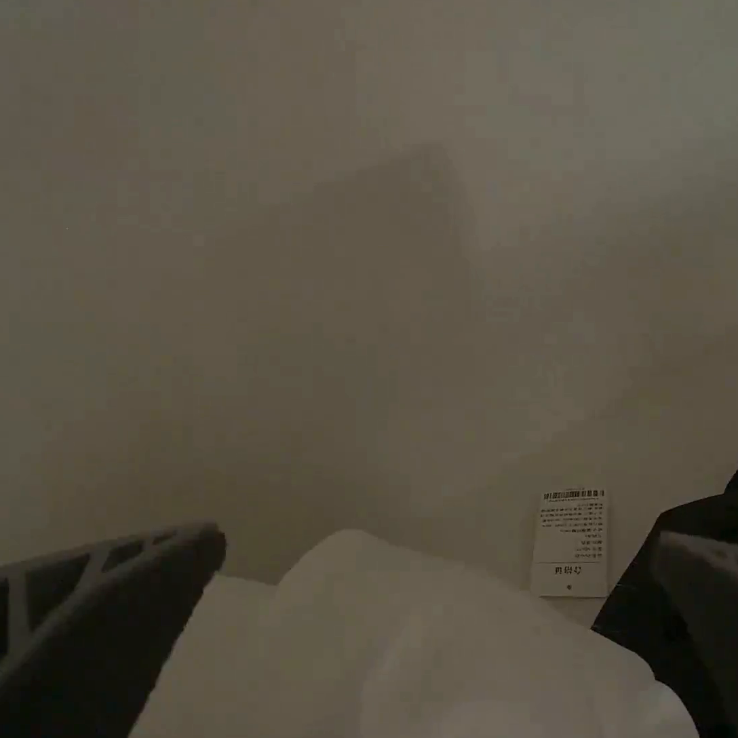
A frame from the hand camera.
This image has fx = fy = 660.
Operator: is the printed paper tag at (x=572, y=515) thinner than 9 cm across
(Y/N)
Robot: Y
